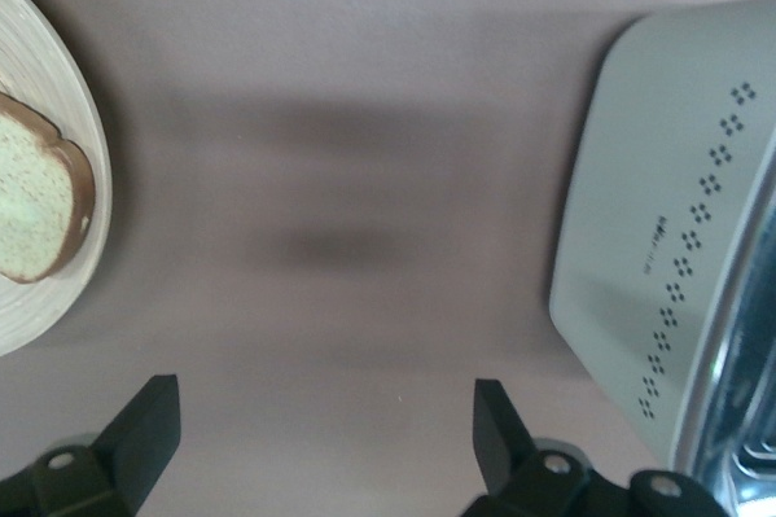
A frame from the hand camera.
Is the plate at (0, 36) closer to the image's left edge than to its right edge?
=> yes
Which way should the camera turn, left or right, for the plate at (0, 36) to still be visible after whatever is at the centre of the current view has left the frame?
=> left
